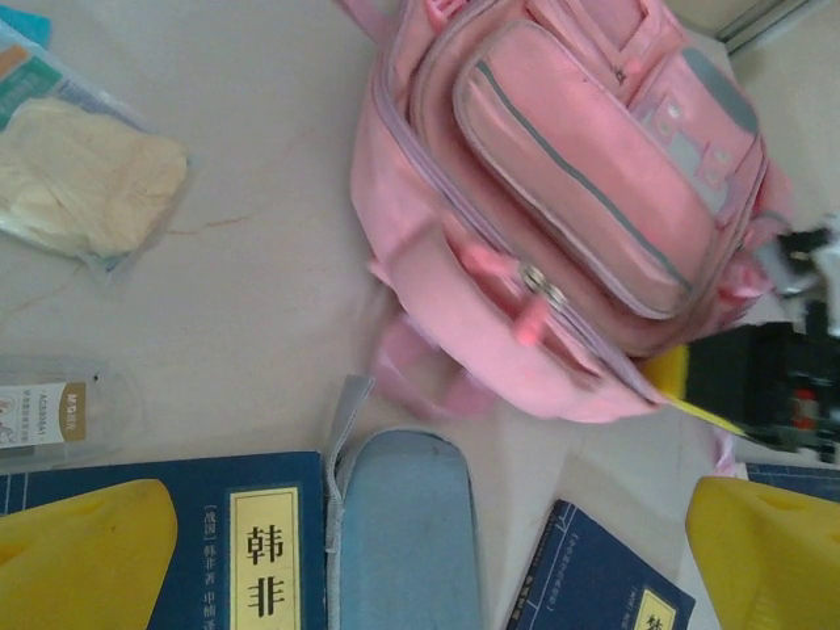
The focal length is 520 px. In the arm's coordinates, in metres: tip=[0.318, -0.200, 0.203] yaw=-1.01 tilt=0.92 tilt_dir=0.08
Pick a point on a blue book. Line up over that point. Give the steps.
Blue book: at (250, 558)
Spot straight below the gripper: (237, 501)
Gap right in the picture ≈ 0.008 m
Gap up in the picture ≈ -0.024 m
Picture right, in the arm's axes = (cos(yaw), sin(yaw)) = (cos(-1.01), sin(-1.01)) = (0.532, -0.847)
Picture up, in the arm's axes = (-sin(yaw), cos(yaw)) = (0.847, 0.532)
Move = gap right × picture right + gap up × picture up = 0.008 × (0.532, -0.847) + (-0.024) × (0.847, 0.532) = (-0.016, -0.020) m
New position = tip + move = (0.318, -0.200) + (-0.016, -0.020) = (0.302, -0.220) m
Length of the move = √((-0.016)² + (-0.020)²) = 0.026 m
Lined up before moving (within 0.02 m)? 0.026 ≥ 0.02, so no
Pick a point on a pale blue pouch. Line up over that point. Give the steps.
Pale blue pouch: at (400, 538)
Spot straight below the gripper: (237, 501)
Gap right in the picture ≈ 0.073 m
Gap up in the picture ≈ -0.017 m
Picture right, in the arm's axes = (cos(yaw), sin(yaw)) = (cos(-1.01), sin(-1.01)) = (0.532, -0.847)
Picture up, in the arm's axes = (-sin(yaw), cos(yaw)) = (0.847, 0.532)
Move = gap right × picture right + gap up × picture up = 0.073 × (0.532, -0.847) + (-0.017) × (0.847, 0.532) = (0.024, -0.071) m
New position = tip + move = (0.318, -0.200) + (0.024, -0.071) = (0.342, -0.271) m
Length of the move = √(0.024² + (-0.071)²) = 0.075 m
Lined up before moving (within 0.02 m)? 0.075 ≥ 0.02, so no
